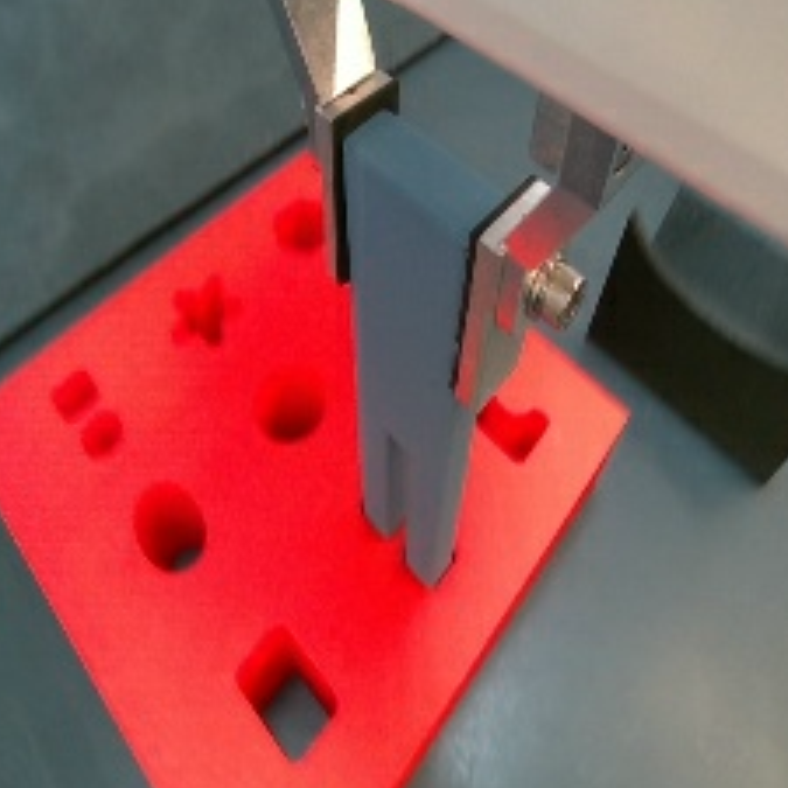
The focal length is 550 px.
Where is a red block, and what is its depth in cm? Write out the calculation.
Location: (253, 583)
Edges: (44, 351), (467, 674)
Apparent size = sqrt((467 - 44)^2 + (674 - 351)^2) = 532 px
Physical size: about 23.3 cm
Distance from the camera = focal length * physical size / apparent size = 550 * 23.3 / 532 = 24.1 cm
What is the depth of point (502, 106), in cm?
45.9
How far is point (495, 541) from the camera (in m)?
0.233
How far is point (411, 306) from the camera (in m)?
0.136
